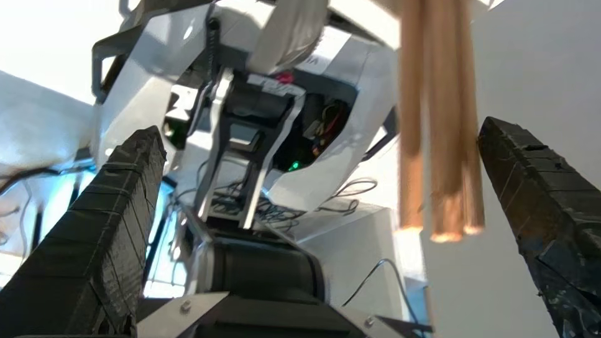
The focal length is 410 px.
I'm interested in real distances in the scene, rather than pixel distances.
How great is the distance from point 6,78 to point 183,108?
0.603 metres

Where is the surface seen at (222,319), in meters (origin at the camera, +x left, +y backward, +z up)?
(0.082, -0.419, -0.156)

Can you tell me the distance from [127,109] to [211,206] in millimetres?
256

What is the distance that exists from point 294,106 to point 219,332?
0.479 m

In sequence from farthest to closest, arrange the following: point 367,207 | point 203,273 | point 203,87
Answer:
point 367,207, point 203,87, point 203,273

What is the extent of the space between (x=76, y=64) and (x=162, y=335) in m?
0.864

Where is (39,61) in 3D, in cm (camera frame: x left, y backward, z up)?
(66.2, -98.1, 27.3)

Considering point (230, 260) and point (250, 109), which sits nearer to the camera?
point (230, 260)

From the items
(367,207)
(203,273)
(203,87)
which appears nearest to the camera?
(203,273)

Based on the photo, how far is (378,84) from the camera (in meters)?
0.675

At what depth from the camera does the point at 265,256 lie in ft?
1.750

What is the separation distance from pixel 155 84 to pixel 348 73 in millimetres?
326

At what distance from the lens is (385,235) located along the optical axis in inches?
62.74

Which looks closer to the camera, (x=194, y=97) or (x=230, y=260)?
(x=230, y=260)

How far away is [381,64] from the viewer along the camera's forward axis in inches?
24.94

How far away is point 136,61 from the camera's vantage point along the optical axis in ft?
2.123

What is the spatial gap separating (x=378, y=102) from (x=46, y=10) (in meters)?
0.746

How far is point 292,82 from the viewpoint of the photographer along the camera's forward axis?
2.204ft

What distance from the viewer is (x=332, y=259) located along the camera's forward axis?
70.02 inches

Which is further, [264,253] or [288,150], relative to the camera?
[288,150]

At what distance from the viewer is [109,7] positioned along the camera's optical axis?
85.0cm

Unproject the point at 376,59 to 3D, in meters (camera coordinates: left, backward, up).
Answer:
(-0.115, -0.622, 0.169)

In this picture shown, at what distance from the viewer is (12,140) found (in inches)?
50.02
